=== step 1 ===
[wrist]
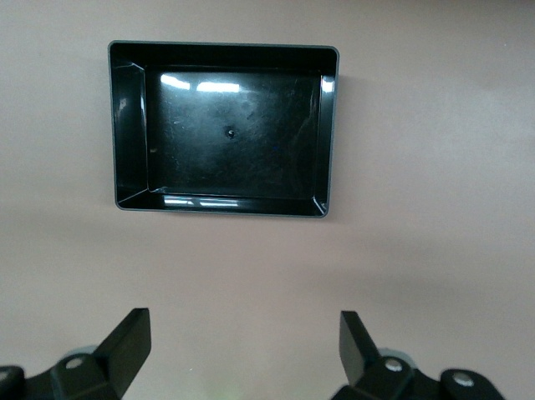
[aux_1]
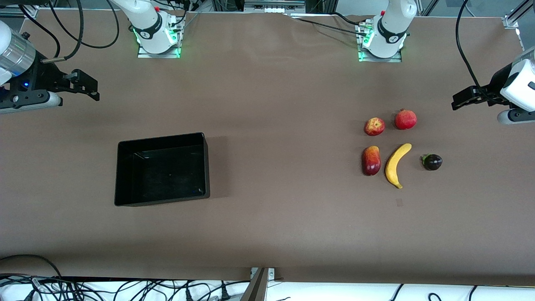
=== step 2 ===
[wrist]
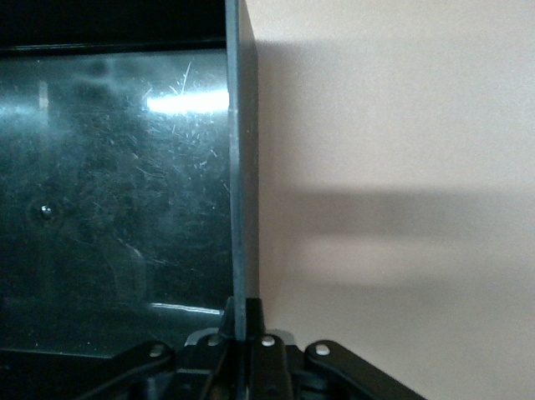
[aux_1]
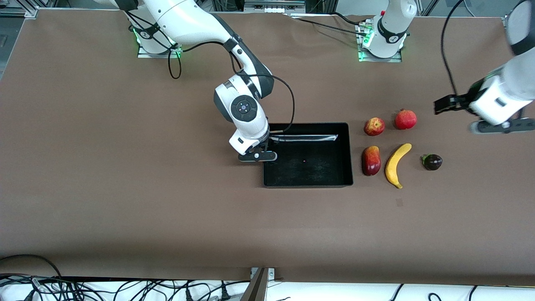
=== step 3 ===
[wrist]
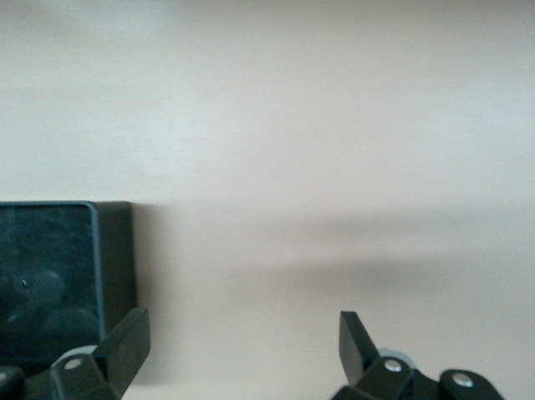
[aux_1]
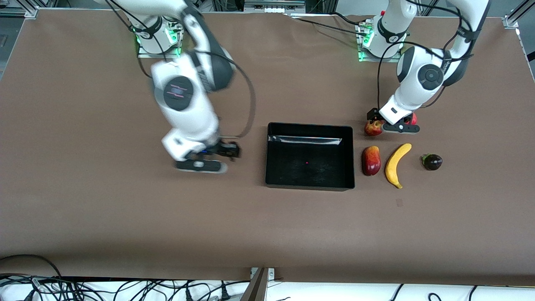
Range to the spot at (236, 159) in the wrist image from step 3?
41.6 cm
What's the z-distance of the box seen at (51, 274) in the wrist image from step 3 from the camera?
42.1 cm
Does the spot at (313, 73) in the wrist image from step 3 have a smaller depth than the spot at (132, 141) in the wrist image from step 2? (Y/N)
N
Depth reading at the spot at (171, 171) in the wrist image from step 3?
42.0 cm
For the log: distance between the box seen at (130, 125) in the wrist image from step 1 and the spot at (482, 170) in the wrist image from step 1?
60.9 cm
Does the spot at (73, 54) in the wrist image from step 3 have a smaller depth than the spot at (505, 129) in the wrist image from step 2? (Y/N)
N
